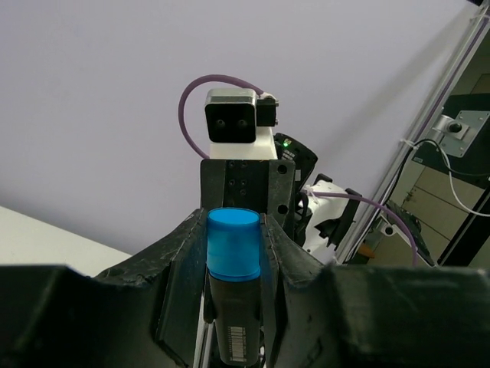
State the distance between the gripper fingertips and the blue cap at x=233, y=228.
1.5 centimeters
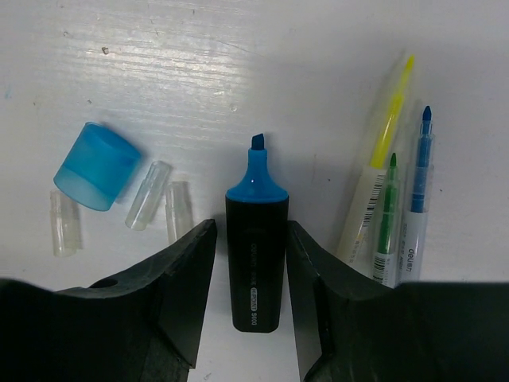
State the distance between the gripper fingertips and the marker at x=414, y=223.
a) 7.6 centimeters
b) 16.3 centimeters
a)
